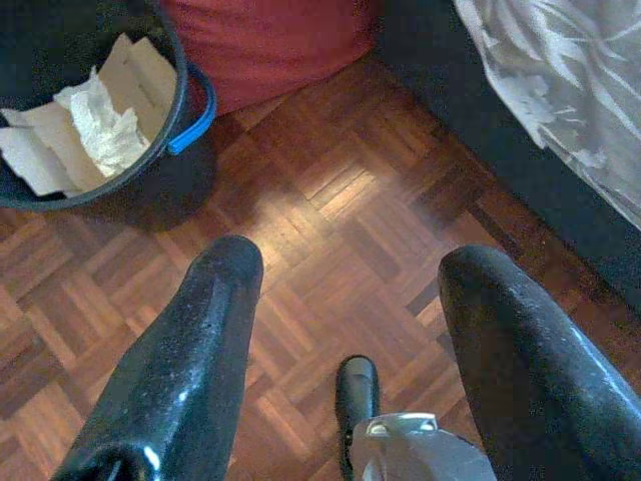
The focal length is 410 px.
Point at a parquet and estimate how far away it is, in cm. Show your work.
Pixel: (353, 190)
Opposite edges: (225, 116), (336, 452)
Size in pixels = √((336 - 225)² + (452 - 116)²) = 354 px
Actual size ≈ 60.7 cm
Distance from the camera = focal length · actual size / size in pixels = 410 · 60.7 / 354 = 70.3 cm
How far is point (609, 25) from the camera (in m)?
0.383
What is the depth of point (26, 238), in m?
0.719
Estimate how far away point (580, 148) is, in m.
0.491
